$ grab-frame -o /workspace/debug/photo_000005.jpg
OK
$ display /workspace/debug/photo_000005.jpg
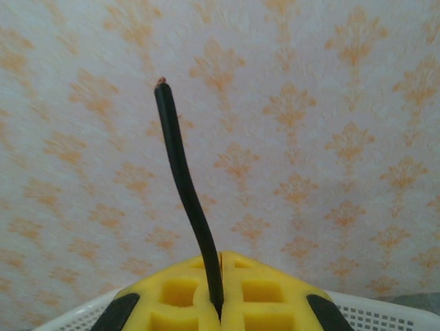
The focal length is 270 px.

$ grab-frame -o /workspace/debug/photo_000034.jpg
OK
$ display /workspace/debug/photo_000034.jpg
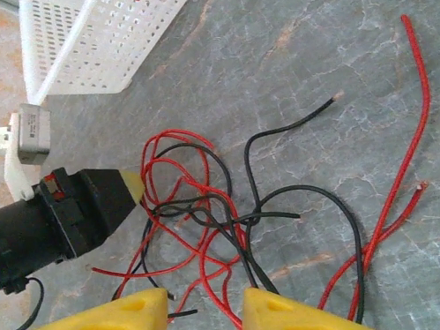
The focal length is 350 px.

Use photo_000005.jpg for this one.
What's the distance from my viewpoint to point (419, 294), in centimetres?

The depth is 49.6 cm.

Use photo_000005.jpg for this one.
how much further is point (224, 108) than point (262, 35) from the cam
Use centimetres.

Point (224, 108) sits 4.4 cm further back.

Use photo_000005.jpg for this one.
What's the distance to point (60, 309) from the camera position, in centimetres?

It's roughly 55.7 cm from the lens.

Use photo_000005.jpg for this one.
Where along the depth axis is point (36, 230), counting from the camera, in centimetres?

I'd estimate 43.0 cm.

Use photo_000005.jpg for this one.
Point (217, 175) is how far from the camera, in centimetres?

Approximately 36.3 cm.

